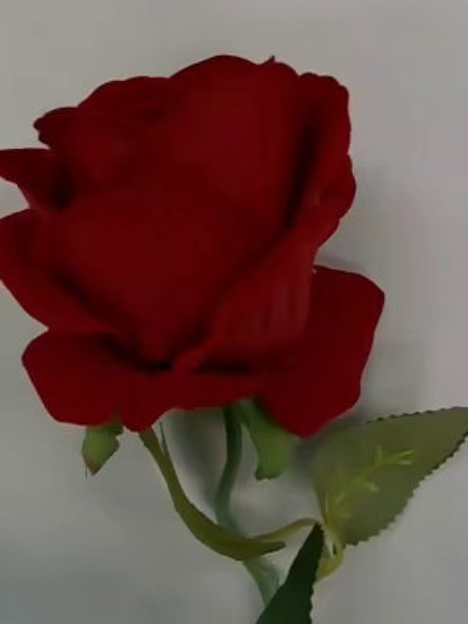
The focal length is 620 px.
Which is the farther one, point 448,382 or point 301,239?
point 448,382

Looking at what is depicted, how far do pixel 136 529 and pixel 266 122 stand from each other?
0.427ft

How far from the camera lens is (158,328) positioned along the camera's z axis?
11.7cm

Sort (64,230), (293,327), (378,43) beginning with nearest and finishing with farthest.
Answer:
(64,230) → (293,327) → (378,43)

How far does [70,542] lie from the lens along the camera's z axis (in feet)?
0.622

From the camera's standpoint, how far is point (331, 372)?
15.3 centimetres

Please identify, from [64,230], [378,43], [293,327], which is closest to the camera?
[64,230]

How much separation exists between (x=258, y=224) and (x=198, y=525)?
7.2cm

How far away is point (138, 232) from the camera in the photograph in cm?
11.1

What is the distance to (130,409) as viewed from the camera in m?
0.116

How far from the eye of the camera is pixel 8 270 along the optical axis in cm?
12.2

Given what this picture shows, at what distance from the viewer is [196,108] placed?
0.357ft

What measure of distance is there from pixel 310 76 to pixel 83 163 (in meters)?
0.048

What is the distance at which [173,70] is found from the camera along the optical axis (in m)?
0.171

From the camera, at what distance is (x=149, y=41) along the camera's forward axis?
0.560 feet

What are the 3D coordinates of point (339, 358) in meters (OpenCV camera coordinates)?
(0.026, 0.012, 0.156)

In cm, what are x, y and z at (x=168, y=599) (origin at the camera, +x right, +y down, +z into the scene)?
(-2.0, 9.0, 19.0)

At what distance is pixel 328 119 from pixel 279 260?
3.0 cm

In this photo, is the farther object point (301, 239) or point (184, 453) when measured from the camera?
point (184, 453)

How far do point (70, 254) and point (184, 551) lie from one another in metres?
0.113

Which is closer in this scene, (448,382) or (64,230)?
(64,230)

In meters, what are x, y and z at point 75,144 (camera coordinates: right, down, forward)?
(-0.029, -0.031, 0.115)
